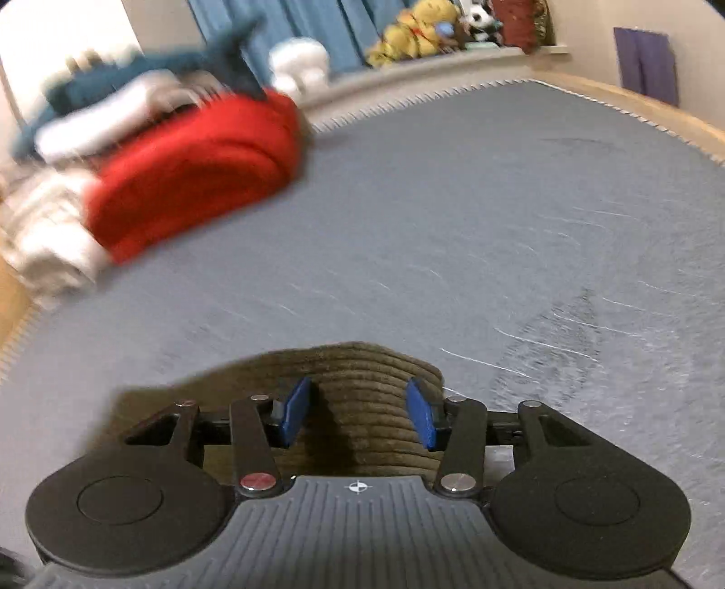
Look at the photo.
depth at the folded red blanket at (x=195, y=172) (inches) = 26.4
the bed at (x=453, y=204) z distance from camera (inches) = 18.1
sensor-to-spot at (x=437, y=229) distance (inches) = 16.8
